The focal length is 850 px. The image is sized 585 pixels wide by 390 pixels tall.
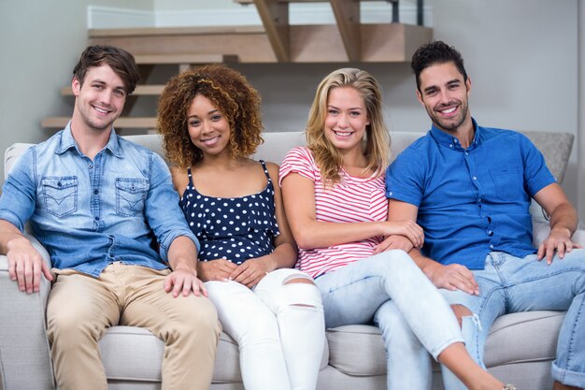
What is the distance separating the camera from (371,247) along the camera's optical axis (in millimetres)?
2463

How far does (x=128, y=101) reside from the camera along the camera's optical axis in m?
4.79

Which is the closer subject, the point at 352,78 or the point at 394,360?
the point at 394,360

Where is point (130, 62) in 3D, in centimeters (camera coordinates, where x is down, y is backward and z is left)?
(-38, -245, 47)

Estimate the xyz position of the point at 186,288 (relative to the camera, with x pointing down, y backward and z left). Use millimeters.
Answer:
(239, -2174, 271)

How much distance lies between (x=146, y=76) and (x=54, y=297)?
2946 millimetres

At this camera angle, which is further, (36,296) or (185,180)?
(185,180)

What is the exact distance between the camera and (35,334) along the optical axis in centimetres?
207

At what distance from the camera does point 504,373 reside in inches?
89.2

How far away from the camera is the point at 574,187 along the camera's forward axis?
4.48m

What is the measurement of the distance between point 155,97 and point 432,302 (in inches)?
133

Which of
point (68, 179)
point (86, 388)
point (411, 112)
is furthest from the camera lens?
point (411, 112)

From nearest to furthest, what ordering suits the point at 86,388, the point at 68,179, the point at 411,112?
the point at 86,388 < the point at 68,179 < the point at 411,112

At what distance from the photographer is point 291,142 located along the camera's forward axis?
2.80m

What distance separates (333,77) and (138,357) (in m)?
1.02

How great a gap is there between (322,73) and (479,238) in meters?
2.55

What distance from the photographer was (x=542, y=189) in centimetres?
258

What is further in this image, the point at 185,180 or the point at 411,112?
the point at 411,112

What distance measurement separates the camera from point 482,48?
4582 mm

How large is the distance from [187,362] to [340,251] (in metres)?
0.61

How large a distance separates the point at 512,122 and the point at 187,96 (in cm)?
256

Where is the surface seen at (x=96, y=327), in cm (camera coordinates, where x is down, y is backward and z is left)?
(32, -208, 48)

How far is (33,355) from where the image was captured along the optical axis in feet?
6.83
